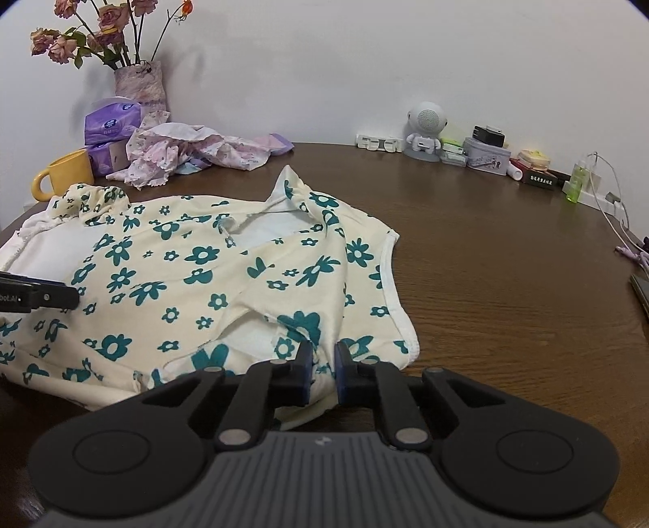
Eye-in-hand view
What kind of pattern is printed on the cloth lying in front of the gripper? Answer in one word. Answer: Floral
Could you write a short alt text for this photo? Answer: A black robotic gripper reaches toward a crumpled cream garment with green flowers on a brown table, with a yellow mug and a vase of flowers behind it.
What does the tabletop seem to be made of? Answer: It seems to be made of dark wood or a wood-look laminate.
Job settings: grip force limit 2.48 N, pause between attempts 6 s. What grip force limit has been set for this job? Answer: The grip force limit is set to 2.48 N.
Can you tell how far point (248,183) is from the camera (cm)? Number only. Answer: 43.6
